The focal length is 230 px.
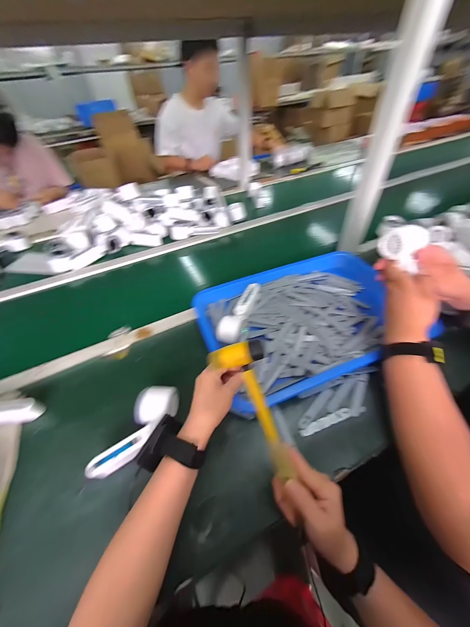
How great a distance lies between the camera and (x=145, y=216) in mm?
831

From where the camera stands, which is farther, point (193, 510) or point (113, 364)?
point (113, 364)

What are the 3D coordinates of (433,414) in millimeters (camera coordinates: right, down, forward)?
(289, 147, 337)

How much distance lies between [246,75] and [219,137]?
0.751m

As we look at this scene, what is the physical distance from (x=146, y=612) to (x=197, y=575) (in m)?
0.074

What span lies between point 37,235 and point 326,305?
1.120 meters

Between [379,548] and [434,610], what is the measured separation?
83 millimetres

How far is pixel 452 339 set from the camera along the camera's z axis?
1.816 ft

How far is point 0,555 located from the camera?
30.7cm

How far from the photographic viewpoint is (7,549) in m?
0.310

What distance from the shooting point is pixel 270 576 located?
2.485 ft

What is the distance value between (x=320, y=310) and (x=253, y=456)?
0.343 metres

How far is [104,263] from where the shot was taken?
811mm

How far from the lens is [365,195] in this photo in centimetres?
58.5

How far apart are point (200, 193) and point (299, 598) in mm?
1391

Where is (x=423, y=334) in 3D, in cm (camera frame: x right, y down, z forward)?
(32.1, 3.5, 39.3)

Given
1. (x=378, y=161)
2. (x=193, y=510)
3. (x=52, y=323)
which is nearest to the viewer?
(x=193, y=510)

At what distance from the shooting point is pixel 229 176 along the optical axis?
4.041ft

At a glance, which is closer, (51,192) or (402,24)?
(402,24)

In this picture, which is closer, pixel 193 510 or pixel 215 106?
pixel 193 510

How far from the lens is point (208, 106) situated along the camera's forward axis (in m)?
1.368

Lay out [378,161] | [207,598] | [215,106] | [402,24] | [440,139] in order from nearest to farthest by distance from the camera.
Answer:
1. [402,24]
2. [378,161]
3. [207,598]
4. [215,106]
5. [440,139]

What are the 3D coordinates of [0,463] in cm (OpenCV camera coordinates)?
(-38.7, 24.8, 38.1)
